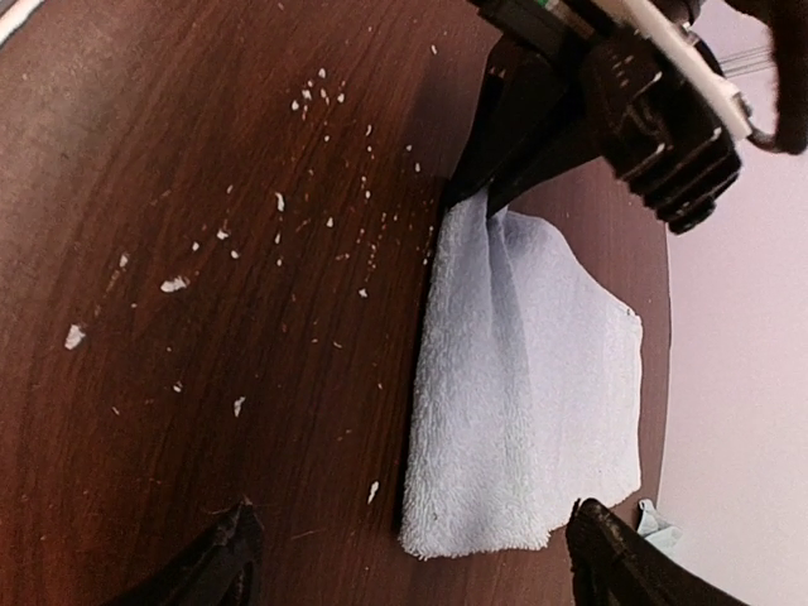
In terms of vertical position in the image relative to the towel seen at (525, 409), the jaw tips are further down.
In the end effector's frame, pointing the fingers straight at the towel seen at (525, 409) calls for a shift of 0.06 m to the right and 0.05 m down.
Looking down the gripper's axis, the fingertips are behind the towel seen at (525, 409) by 0.10 m.
